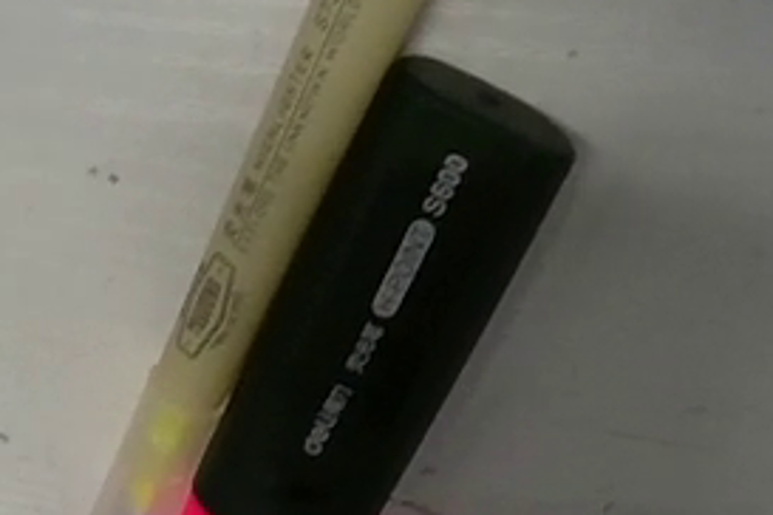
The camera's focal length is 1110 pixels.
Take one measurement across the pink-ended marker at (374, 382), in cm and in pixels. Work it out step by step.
Physical size ≈ 2.6 cm
Opposite edges: (265, 325), (435, 414)
Apparent size = √((435 - 265)² + (414 - 325)²) = 192 px
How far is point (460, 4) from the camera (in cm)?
12.7
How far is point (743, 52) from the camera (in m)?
0.124
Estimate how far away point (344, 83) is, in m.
0.128
